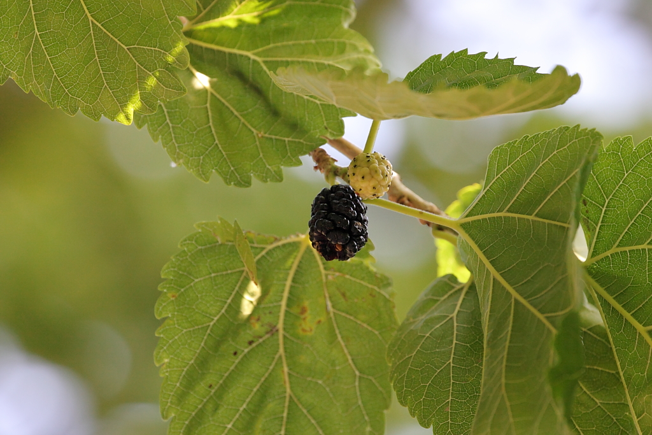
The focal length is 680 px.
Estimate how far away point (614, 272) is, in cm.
15.8
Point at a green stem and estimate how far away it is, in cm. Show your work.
Pixel: (414, 213)
Opposite edges: (363, 199), (458, 225)
Size in pixels = √((458 − 363)² + (225 − 199)²) = 98 px
Physical size ≈ 2.5 cm
Depth = focal length × physical size / size in pixels = 680 × 2.5 / 98 = 17.3 cm
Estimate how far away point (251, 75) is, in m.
0.19
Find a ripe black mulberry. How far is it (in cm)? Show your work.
Pixel: (337, 223)
Opposite edges: (337, 259), (338, 185)
Size in pixels = √((338 − 337)² + (259 − 185)²) = 74 px
Physical size ≈ 1.8 cm
Depth = focal length × physical size / size in pixels = 680 × 1.8 / 74 = 16.5 cm
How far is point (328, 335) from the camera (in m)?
0.20
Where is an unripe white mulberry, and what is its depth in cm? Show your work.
Pixel: (370, 174)
Opposite edges: (370, 153), (370, 197)
Size in pixels = 197 − 153 = 44 px
Physical size ≈ 1.1 cm
Depth = focal length × physical size / size in pixels = 680 × 1.1 / 44 = 17.0 cm
